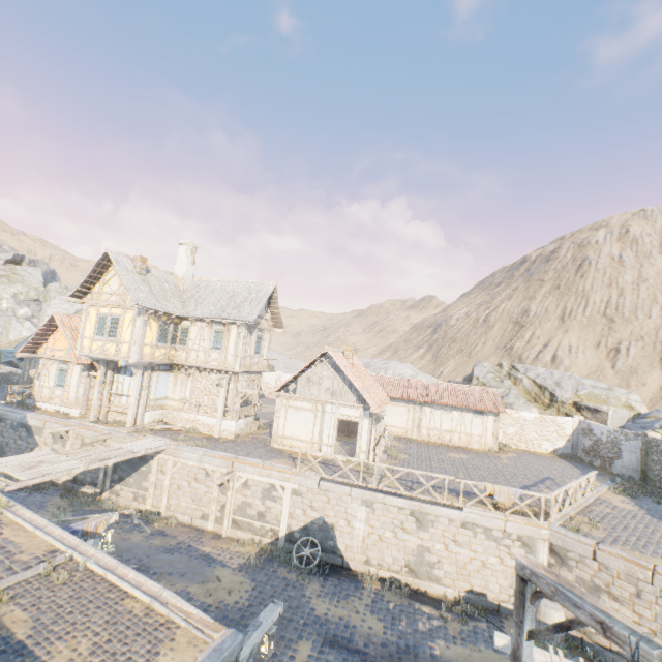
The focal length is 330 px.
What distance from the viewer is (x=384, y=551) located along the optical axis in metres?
13.8

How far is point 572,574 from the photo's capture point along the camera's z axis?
11703mm

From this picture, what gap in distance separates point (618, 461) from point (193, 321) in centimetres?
2937

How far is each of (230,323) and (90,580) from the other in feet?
46.9

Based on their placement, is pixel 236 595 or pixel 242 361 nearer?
pixel 236 595

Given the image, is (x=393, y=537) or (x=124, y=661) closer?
(x=124, y=661)

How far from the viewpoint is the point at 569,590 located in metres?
3.91

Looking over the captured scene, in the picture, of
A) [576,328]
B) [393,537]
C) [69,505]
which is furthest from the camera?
[576,328]

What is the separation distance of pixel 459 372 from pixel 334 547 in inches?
1951

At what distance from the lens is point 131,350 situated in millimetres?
18109

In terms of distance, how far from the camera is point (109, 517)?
10.3m

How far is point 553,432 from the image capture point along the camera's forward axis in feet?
86.5

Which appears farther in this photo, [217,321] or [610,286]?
[610,286]

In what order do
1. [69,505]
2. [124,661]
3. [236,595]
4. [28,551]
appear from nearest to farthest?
[124,661]
[28,551]
[236,595]
[69,505]

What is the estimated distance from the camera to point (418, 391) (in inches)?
1059

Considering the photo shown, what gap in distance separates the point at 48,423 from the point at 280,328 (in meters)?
14.6

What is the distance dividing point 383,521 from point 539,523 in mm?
5895

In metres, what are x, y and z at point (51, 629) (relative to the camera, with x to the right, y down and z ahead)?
(-5.05, 5.39, 5.98)

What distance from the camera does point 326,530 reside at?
1444cm

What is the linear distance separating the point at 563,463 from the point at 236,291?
84.1ft

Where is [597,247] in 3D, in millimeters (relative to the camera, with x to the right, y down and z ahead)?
(56831, -17767, 70625)

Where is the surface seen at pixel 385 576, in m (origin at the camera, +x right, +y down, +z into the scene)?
(2.22, 10.05, 13.54)

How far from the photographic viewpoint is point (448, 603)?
491 inches
